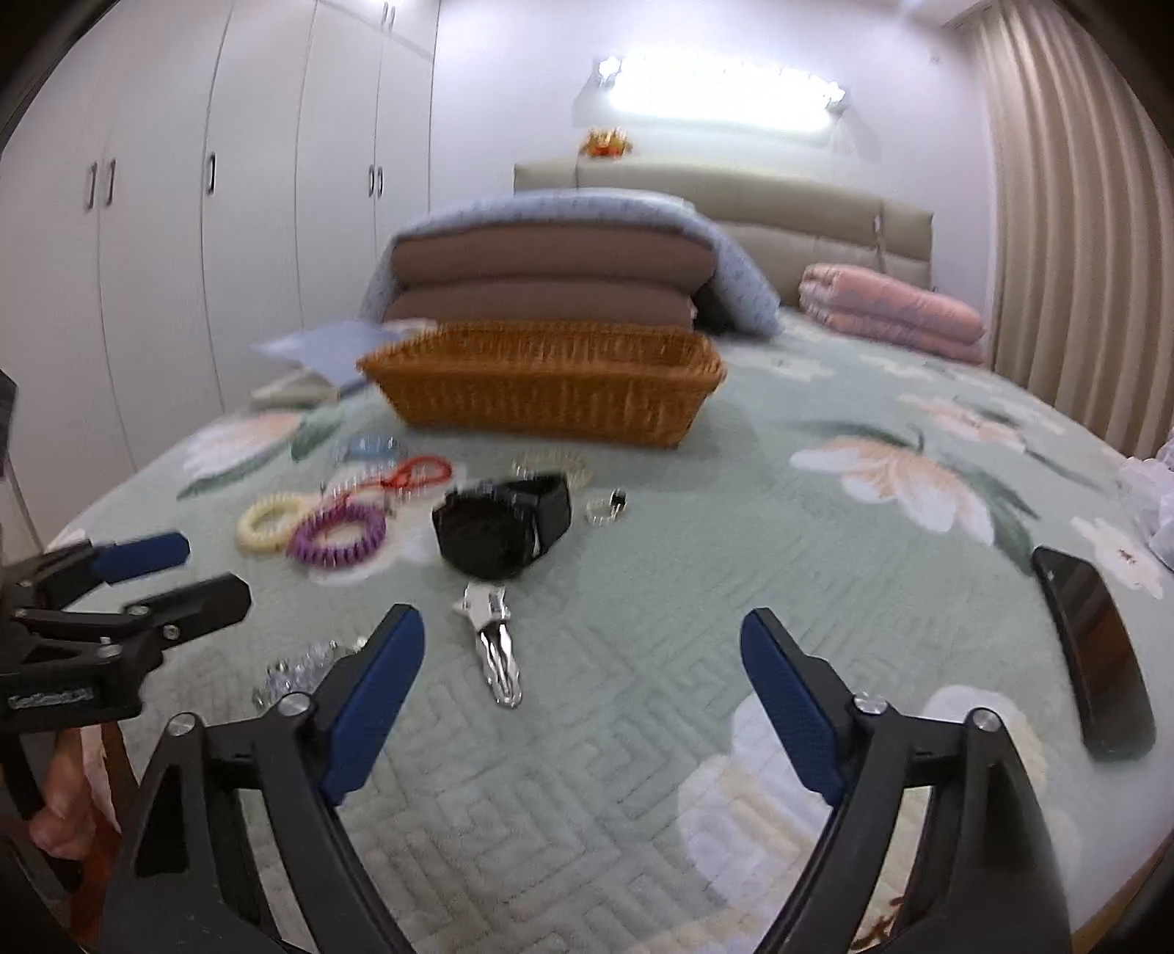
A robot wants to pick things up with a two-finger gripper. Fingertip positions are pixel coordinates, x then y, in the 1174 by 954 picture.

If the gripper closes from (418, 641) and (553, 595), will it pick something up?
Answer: Yes

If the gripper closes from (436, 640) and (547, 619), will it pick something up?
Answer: Yes

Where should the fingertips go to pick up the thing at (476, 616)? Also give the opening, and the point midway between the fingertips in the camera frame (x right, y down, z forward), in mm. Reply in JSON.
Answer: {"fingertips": [[440, 638], [539, 612]], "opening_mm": 42, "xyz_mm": [-37, 54, 171]}

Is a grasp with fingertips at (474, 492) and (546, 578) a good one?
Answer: Yes

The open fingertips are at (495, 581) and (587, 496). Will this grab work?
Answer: Yes

